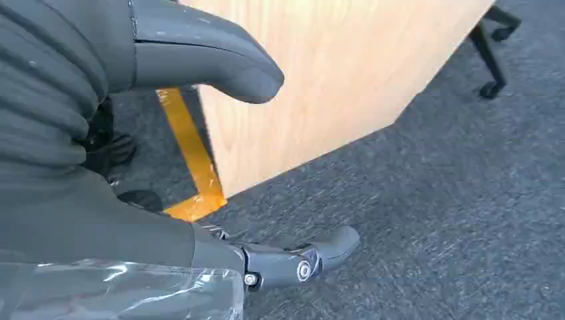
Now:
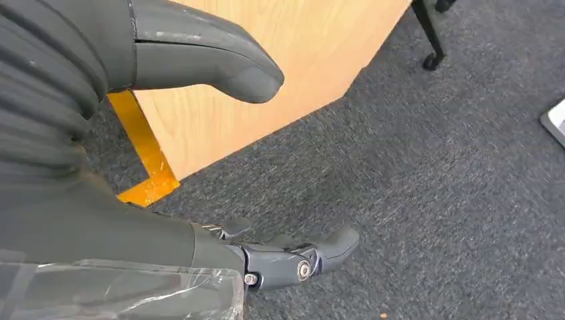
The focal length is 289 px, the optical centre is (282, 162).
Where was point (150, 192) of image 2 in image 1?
[197, 208]
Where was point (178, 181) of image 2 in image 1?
[226, 199]
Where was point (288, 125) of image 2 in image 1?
[337, 148]
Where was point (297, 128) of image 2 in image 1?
[346, 152]
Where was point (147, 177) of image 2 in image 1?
[196, 192]
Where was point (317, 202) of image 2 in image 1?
[365, 230]
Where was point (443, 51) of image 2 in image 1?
[503, 80]
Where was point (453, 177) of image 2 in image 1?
[519, 214]
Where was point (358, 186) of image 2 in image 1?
[410, 216]
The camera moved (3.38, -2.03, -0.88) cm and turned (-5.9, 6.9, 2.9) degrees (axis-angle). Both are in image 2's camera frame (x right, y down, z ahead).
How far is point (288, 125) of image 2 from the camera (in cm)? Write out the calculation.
Match in image 1: (337, 148)
Lens distortion: small
Corrected for the turn = (337, 148) rotated by (5.9, -6.9, -2.9) degrees = (300, 116)
Parallax in x = 300 - 288 = 12 px
Pixels from centre = 300 - 282 = 18 px
Depth = (focal length * move right - pixels from centre * move ahead) / parallax = (289 * 3.38 - 18 * (-0.88)) / 12 = (976.82 - (-15.84)) / 12 = 992.66 / 12 = 82.7 cm
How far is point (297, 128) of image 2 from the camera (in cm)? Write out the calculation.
Match in image 1: (346, 152)
Lens distortion: small
Corrected for the turn = (346, 152) rotated by (5.9, -6.9, -2.9) degrees = (309, 120)
Parallax in x = 309 - 297 = 12 px
Pixels from centre = 309 - 282 = 27 px
Depth = (focal length * move right - pixels from centre * move ahead) / parallax = (289 * 3.38 - 27 * (-0.88)) / 12 = (976.82 - (-23.76)) / 12 = 1000.58 / 12 = 83.4 cm
